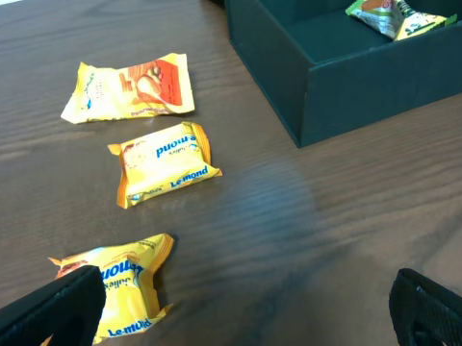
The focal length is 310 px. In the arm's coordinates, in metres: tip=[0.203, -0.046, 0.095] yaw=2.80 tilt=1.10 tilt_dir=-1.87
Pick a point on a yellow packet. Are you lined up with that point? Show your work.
Yellow packet: pixel (128, 262)
Spot straight below the gripper: (256, 342)
Gap right in the picture ≈ -0.075 m
Gap up in the picture ≈ 0.039 m
Picture right, in the arm's axes = (cos(yaw), sin(yaw)) = (cos(2.80), sin(2.80)) = (-0.942, 0.335)
Picture up, in the arm's axes = (-sin(yaw), cos(yaw)) = (-0.335, -0.942)
Move = gap right * picture right + gap up * picture up = -0.075 * (-0.942, 0.335) + 0.039 * (-0.335, -0.942) = (0.058, -0.062) m
Goal = tip + move = (0.203, -0.046) + (0.058, -0.062) = (0.261, -0.108) m
Distance to move = sqrt(0.058^2 + (-0.062)^2) = 0.085 m
Lined up (within 0.02 m)? 0.085 >= 0.02, so no
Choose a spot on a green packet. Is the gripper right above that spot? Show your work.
Green packet: pixel (387, 14)
Spot straight below the gripper: (256, 342)
Gap right in the picture ≈ 0.145 m
Gap up in the picture ≈ 0.304 m
Picture right, in the arm's axes = (cos(yaw), sin(yaw)) = (cos(2.80), sin(2.80)) = (-0.942, 0.335)
Picture up, in the arm's axes = (-sin(yaw), cos(yaw)) = (-0.335, -0.942)
Move = gap right * picture right + gap up * picture up = 0.145 * (-0.942, 0.335) + 0.304 * (-0.335, -0.942) = (-0.238, -0.238) m
Goal = tip + move = (0.203, -0.046) + (-0.238, -0.238) = (-0.035, -0.284) m
Distance to move = sqrt((-0.238)^2 + (-0.238)^2) = 0.337 m
Lined up (within 0.02 m)? 0.337 >= 0.02, so no
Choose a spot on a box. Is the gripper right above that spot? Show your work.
Box: pixel (340, 77)
Spot straight below the gripper: (256, 342)
Gap right in the picture ≈ 0.062 m
Gap up in the picture ≈ 0.149 m
Picture right, in the arm's axes = (cos(yaw), sin(yaw)) = (cos(2.80), sin(2.80)) = (-0.942, 0.335)
Picture up, in the arm's axes = (-sin(yaw), cos(yaw)) = (-0.335, -0.942)
Move = gap right * picture right + gap up * picture up = 0.062 * (-0.942, 0.335) + 0.149 * (-0.335, -0.942) = (-0.108, -0.120) m
Goal = tip + move = (0.203, -0.046) + (-0.108, -0.120) = (0.095, -0.166) m
Distance to move = sqrt((-0.108)^2 + (-0.120)^2) = 0.161 m
Lined up (within 0.02 m)? 0.161 >= 0.02, so no
